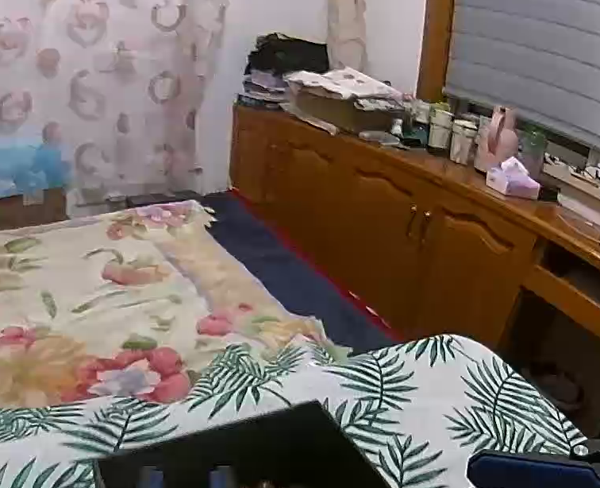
**Tell me whether point column 83, row 220 is closer to the camera than point column 366, row 37.**
yes

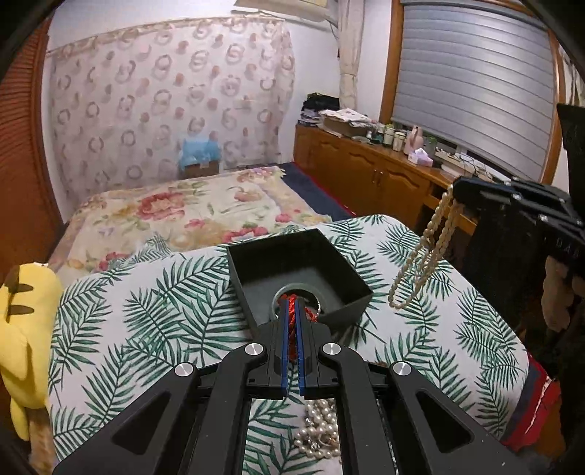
**Tell me whether point column 152, row 325 is closer to the camera than point column 373, row 63.**
yes

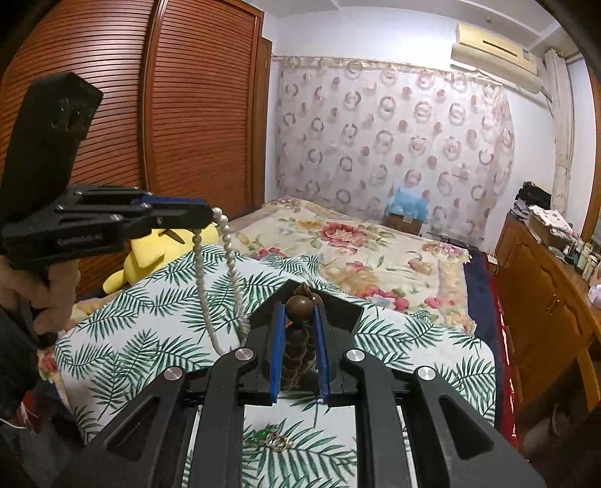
**Tell me whether point column 294, row 64 is closer to the camera than point column 167, row 243.**
no

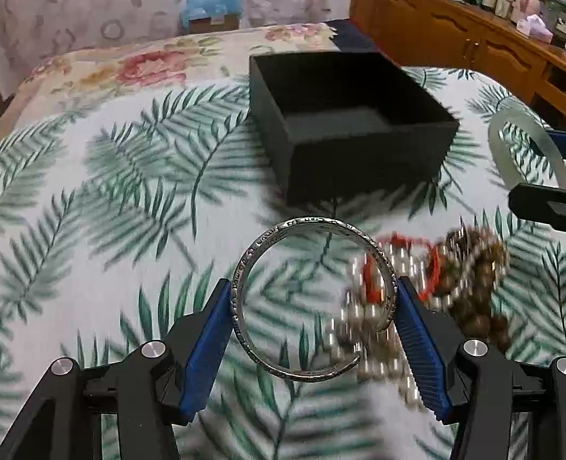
**Tell me whether point column 247, row 30 is closer to the camera than point column 527, row 318.**
no

